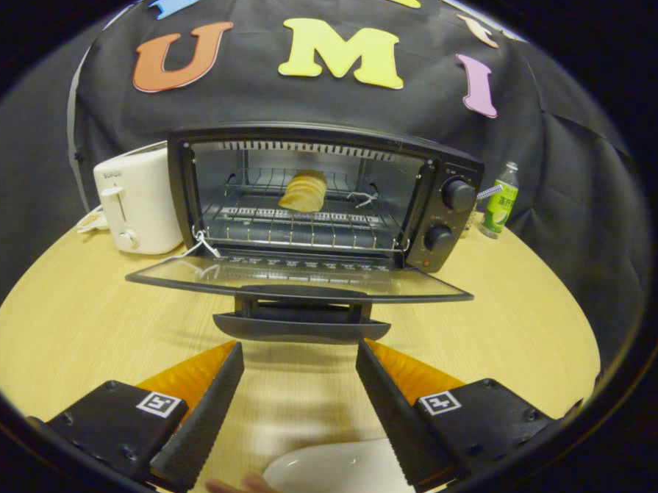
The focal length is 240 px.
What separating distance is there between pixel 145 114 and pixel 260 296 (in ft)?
2.261

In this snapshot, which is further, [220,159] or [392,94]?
[392,94]

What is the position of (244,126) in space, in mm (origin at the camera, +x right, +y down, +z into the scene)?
(-69, -121, 176)

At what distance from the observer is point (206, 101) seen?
0.441 metres

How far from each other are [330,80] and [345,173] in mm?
340

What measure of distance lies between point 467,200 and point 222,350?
26.8cm

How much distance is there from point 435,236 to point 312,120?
462mm

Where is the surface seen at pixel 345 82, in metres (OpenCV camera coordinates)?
(0.061, -0.484, 0.479)

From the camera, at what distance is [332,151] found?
0.203 m

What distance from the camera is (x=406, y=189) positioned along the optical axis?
0.255 meters

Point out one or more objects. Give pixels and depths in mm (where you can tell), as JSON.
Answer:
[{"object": "toaster oven door", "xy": [298, 275]}, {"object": "food", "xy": [304, 191]}, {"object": "wire rack", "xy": [302, 231]}, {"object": "green-labelled bottle", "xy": [501, 200], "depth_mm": 426}, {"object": "white plate", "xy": [339, 474]}, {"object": "white pop-up toaster", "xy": [136, 202], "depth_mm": 216}]

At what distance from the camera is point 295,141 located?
0.627 feet

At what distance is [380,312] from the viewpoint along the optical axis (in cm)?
25.3

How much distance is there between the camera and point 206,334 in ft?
0.634

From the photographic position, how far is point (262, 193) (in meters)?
0.397

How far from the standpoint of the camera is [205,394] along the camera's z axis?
73 mm

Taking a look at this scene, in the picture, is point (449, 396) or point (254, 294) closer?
point (449, 396)

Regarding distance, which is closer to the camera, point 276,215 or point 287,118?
point 276,215
